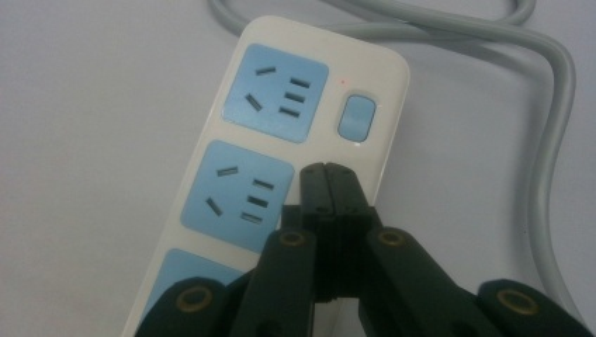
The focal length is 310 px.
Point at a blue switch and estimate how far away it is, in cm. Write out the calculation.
Location: (356, 118)
Opposite edges: (349, 140), (364, 97)
Size in pixels = √((364 - 349)² + (140 - 97)²) = 46 px
Physical size ≈ 1.8 cm
Depth = focal length · physical size / size in pixels = 310 · 1.8 / 46 = 12.1 cm
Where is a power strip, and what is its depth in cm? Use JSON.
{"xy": [271, 169], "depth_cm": 11.2}
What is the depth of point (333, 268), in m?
0.078
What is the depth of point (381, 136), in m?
0.114
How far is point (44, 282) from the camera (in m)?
0.136
